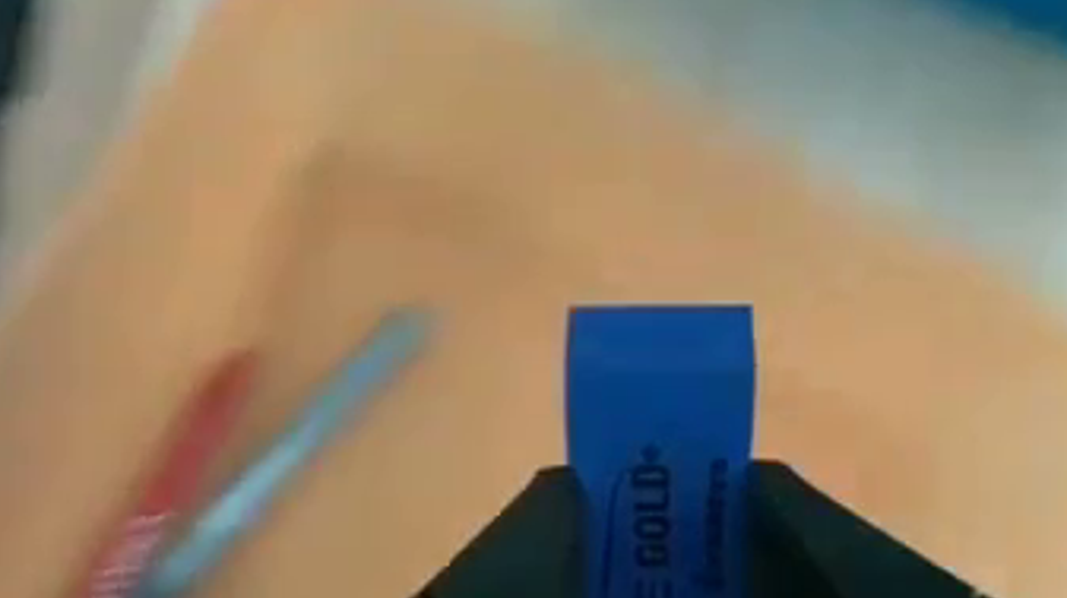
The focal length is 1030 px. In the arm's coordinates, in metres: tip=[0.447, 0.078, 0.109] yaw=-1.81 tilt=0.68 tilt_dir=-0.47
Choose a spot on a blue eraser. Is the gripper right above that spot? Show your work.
Blue eraser: pixel (663, 533)
Where the gripper would land: (653, 504)
Offset right in the image ≈ -0.001 m
Offset up in the image ≈ -0.004 m
Image right, in the arm's axes = (cos(yaw), sin(yaw)) = (cos(-1.81), sin(-1.81)) = (-0.237, -0.972)
Image up, in the arm's axes = (-sin(yaw), cos(yaw)) = (0.972, -0.237)
Move = offset right × image right + offset up × image up = -0.001 × (-0.237, -0.972) + (-0.004) × (0.972, -0.237) = (-0.004, 0.002) m
Target = tip + move = (0.447, 0.078) + (-0.004, 0.002) = (0.443, 0.080) m
Length of the move = √((-0.004)² + 0.002²) = 0.004 m
Lined up (within 0.02 m)? 0.004 < 0.02, so yes
